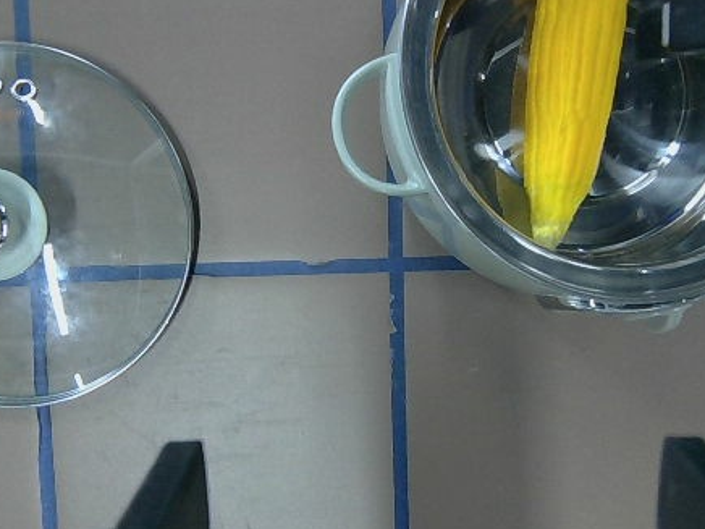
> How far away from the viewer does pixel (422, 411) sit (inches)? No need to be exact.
Approx. 20 inches
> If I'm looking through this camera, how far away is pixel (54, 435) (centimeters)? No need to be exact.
Approx. 51 centimeters
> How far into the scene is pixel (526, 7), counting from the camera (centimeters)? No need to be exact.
Approx. 45 centimeters
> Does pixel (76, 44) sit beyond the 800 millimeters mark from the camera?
No
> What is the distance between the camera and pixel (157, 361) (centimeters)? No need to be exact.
Approx. 51 centimeters
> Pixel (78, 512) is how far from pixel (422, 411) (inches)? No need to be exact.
Approx. 9 inches
